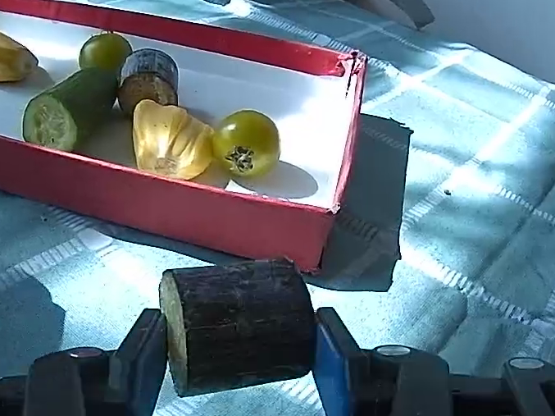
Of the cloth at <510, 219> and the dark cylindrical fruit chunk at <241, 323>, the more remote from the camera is the cloth.
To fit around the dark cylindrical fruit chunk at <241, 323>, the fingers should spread 3 cm.
